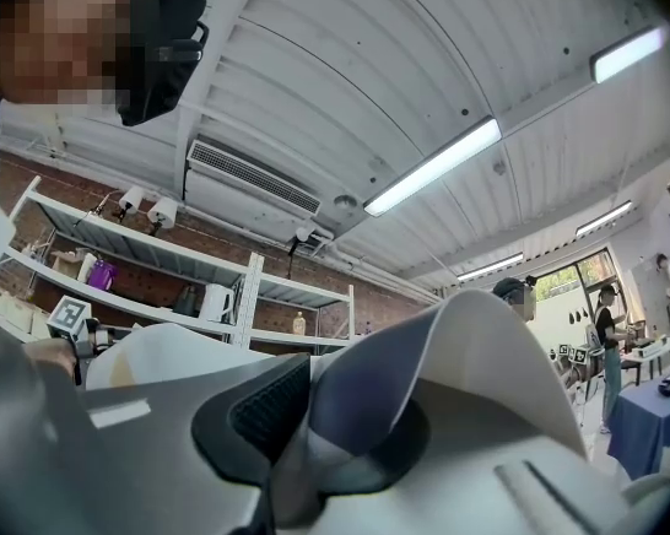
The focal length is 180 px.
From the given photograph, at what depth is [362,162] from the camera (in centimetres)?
156.3

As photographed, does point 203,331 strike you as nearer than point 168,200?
No

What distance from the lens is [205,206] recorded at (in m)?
1.580

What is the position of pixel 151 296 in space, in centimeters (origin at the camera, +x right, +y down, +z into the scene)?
(-159.1, 24.9, 117.2)

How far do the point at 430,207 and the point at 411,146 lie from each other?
0.861 metres

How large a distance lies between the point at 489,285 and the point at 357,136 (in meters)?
4.350

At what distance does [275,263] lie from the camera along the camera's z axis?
7.032ft

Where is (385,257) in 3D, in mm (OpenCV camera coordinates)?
(866, -178, 3110)

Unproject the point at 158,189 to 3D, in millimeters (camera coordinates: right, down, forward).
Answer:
(-1821, -834, 1373)

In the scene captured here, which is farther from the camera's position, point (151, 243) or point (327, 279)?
point (327, 279)

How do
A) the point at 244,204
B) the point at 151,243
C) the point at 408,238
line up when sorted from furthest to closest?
the point at 408,238 > the point at 244,204 > the point at 151,243

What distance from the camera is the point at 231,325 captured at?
3.406ft

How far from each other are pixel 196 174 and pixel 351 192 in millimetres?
1393

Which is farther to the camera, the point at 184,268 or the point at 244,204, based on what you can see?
the point at 244,204

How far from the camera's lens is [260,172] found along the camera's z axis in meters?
1.407

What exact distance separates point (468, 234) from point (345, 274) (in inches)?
76.94

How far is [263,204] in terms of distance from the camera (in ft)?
5.315

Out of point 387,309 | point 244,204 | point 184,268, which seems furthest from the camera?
point 387,309

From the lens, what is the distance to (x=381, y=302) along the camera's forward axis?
322.8 centimetres

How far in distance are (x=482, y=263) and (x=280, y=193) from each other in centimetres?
373.7

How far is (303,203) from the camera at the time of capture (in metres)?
1.682

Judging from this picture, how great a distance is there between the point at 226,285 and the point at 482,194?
9.612 feet

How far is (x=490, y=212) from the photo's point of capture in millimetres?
1991
